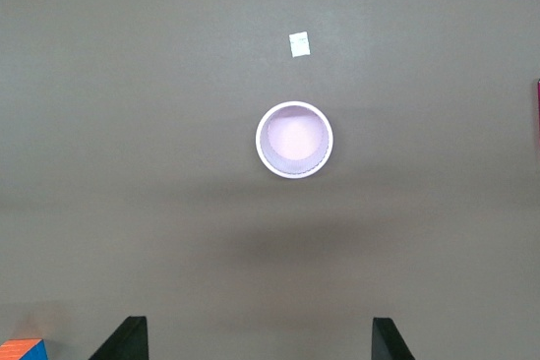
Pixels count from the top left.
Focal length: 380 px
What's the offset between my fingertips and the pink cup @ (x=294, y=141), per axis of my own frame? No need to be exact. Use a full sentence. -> The TCP reaches the pink cup @ (x=294, y=141) after a tool-frame translation of 2 cm right, 9 cm up and 38 cm forward.
